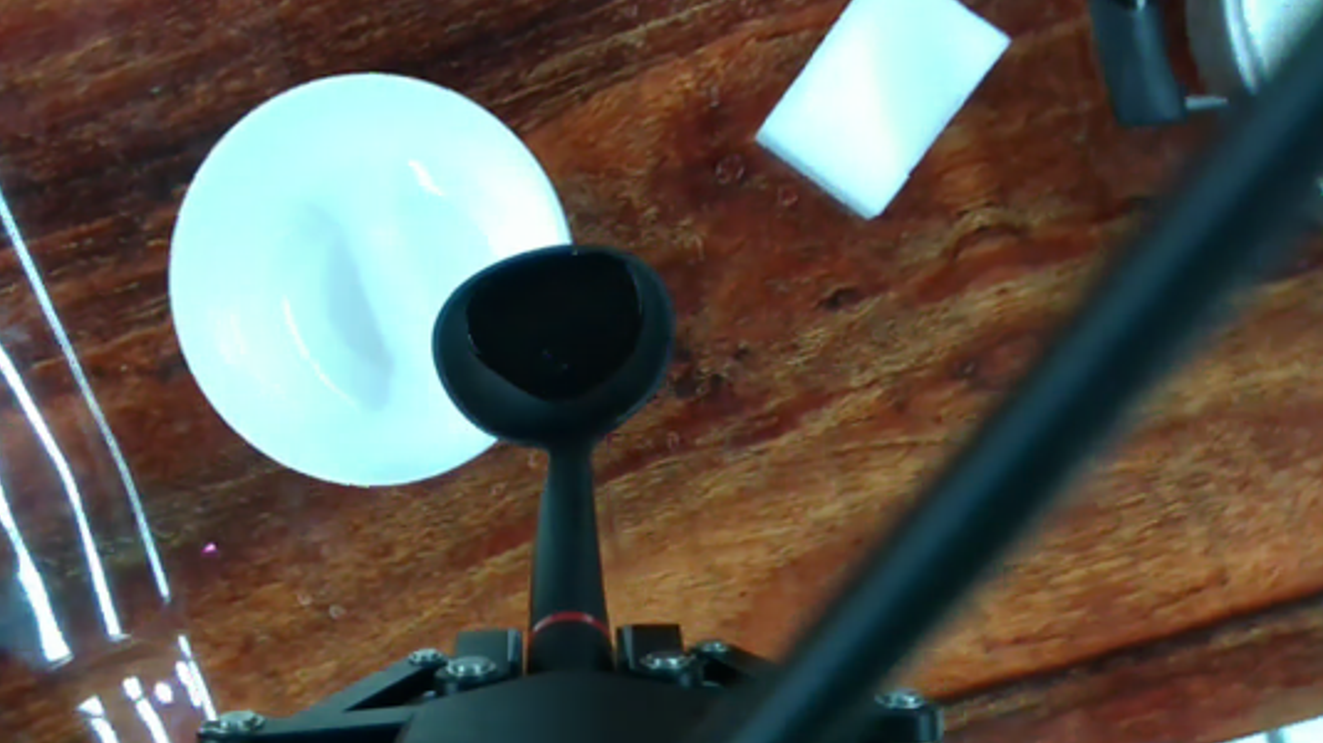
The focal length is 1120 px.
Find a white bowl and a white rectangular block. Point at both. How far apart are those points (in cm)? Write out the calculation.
White bowl: at (372, 191), depth: about 56.7 cm
White rectangular block: at (905, 55), depth: about 52.5 cm
Offset in the image plane: about 26.3 cm
Depth offset = 56.7 - 52.5 = 4.2 cm
Straight-line distance = sqrt(offset in the image plane^2 + depth offset^2) = sqrt(26.3^2 + 4.2^2) = 26.6 cm
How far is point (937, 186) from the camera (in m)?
0.557
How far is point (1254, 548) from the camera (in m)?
0.557
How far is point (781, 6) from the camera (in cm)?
55.6
